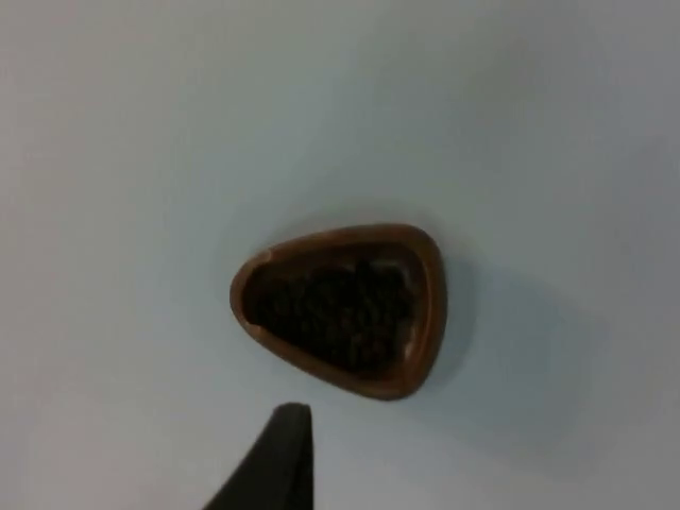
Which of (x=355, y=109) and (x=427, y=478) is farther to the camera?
(x=355, y=109)

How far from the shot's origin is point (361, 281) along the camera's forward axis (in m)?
0.280

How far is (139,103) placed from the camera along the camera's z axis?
1.061 ft

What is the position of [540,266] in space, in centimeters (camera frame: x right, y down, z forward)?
(9.1, -0.3, 29.5)

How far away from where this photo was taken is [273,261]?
27.9 cm

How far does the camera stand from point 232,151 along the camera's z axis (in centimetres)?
31.6

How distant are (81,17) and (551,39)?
0.234m

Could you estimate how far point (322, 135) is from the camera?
1.027 feet

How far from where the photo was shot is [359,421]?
0.955 ft

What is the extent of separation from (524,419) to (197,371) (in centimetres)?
14.9

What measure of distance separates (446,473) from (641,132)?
17.9 centimetres

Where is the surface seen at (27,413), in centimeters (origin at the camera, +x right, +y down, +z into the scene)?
(-14.5, 6.6, 30.5)

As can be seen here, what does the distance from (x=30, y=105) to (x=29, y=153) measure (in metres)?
0.025

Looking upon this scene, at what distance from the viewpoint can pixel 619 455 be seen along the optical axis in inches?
11.01

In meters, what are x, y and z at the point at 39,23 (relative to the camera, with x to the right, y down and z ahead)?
(-0.153, -0.128, 0.334)

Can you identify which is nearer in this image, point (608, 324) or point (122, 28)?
point (608, 324)

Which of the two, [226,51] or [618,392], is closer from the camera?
[618,392]

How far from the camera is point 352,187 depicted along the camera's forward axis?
30.8 cm

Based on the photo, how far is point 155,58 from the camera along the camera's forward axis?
1.071 feet

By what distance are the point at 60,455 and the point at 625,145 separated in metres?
0.296

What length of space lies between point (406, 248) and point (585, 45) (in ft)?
0.449
